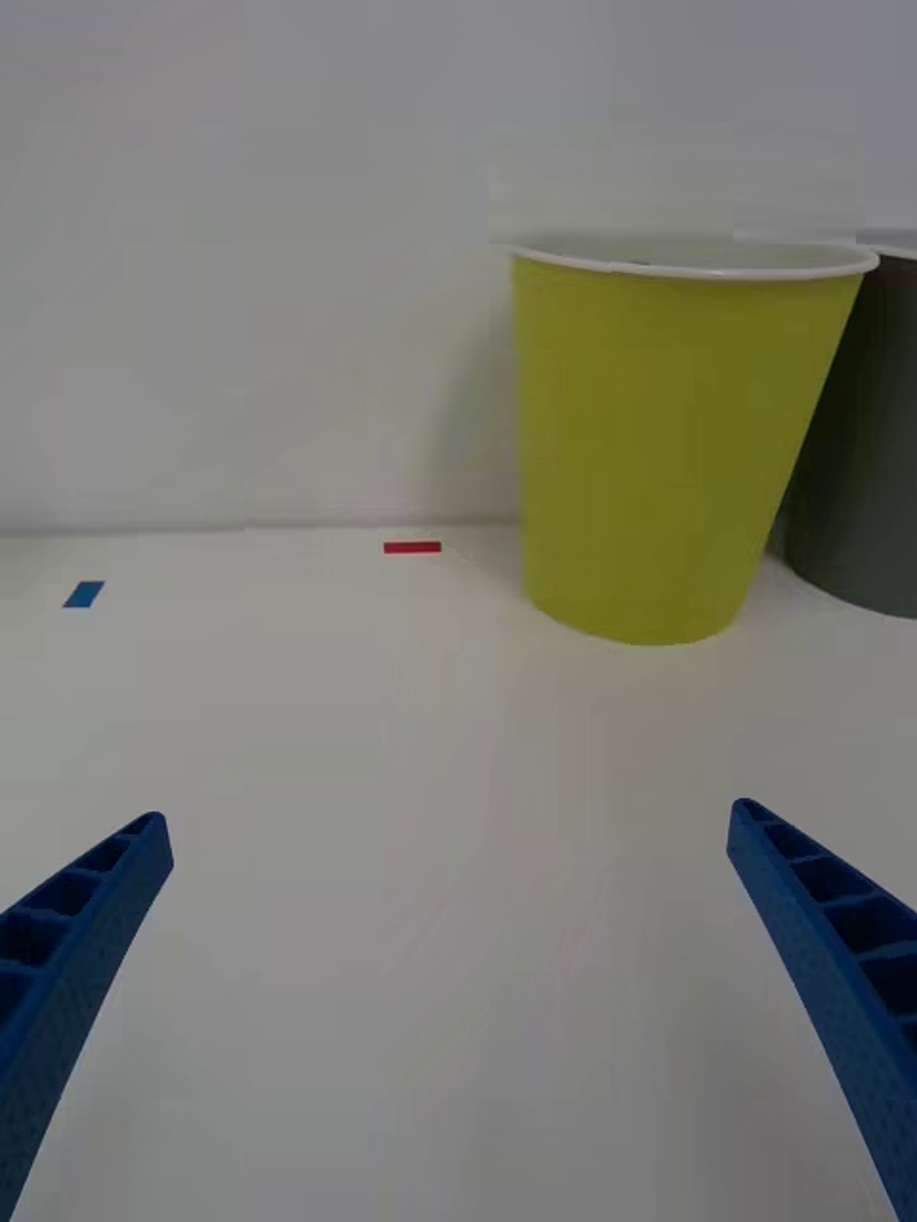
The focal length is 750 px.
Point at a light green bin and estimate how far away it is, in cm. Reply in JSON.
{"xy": [669, 449], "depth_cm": 41.0}
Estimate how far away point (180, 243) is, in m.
0.510
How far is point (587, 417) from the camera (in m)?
0.416
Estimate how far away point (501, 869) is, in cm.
33.7
